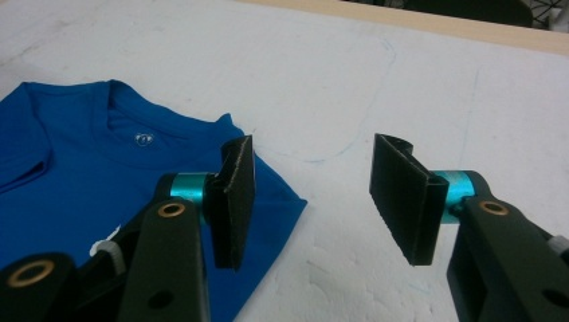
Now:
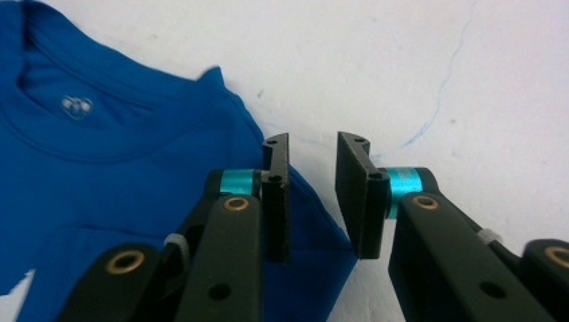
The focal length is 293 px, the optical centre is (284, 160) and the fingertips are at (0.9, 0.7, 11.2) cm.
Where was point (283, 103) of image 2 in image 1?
[268, 135]
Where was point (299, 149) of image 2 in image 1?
[277, 160]
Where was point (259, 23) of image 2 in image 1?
[255, 90]
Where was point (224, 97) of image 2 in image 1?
[233, 129]
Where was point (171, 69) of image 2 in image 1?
[200, 117]
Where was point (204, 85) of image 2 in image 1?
[220, 124]
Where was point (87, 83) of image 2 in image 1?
[148, 126]
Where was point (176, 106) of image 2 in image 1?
[204, 136]
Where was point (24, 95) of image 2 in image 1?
[112, 133]
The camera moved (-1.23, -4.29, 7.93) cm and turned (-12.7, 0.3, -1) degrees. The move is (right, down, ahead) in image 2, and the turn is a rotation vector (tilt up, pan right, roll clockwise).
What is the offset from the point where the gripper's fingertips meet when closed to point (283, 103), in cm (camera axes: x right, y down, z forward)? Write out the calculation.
Match in image 1: (268, 135)
Lens distortion: small
Without the rotation = (268, 135) rotated by (12.7, -0.3, 1) degrees = (267, 67)
Shift in y = 67 − 103 = -36 px
Pixels from centre = 67 − 160 = -93 px
Depth = (focal length × move down − pixels from centre × move ahead) / shift = (293 × (-4.29) − (-93) × 7.93) / (-36) = (-1256.97 − (-737.49)) / (-36) = -519.48 / (-36) = 14.4 cm
Right of the camera = (x − centre x) × depth / focal length = (283 − 284) × 14.4 / 293 = 0.0 cm
Down from the camera = (y − centre y) × depth / focal length = (103 − 160) × 14.4 / 293 = -2.8 cm
Offset = (right, down, depth) − fingertips = (0.0, -2.8, 14.4) − (0.9, 0.7, 11.2) = (-0.9, -3.5, 3.2) cm
Between the fingers? no
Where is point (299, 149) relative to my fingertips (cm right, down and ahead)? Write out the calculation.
Match in image 1: (277, 160)
Lens distortion: small
Without the rotation = (277, 160) rotated by (12.7, -0.3, 1) degrees = (276, 94)
Shift in y = 94 − 149 = -55 px
Pixels from centre = 94 − 160 = -66 px
Depth = (focal length × move down − pixels from centre × move ahead) / shift = (293 × (-4.29) − (-66) × 7.93) / (-55) = (-1256.97 − (-523.38)) / (-55) = -733.59 / (-55) = 13.3 cm
Right of the camera = (x − centre x) × depth / focal length = (299 − 284) × 13.3 / 293 = 0.7 cm
Down from the camera = (y − centre y) × depth / focal length = (149 − 160) × 13.3 / 293 = -0.5 cm
Offset = (right, down, depth) − fingertips = (0.7, -0.5, 13.3) − (0.9, 0.7, 11.2) = (-0.2, -1.2, 2.1) cm
Between the fingers? no
